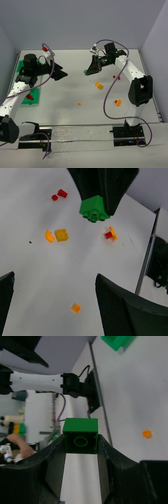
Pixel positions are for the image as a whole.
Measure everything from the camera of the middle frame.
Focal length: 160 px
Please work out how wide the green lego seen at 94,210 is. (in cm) 3.1
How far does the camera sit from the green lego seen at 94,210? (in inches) 8.5
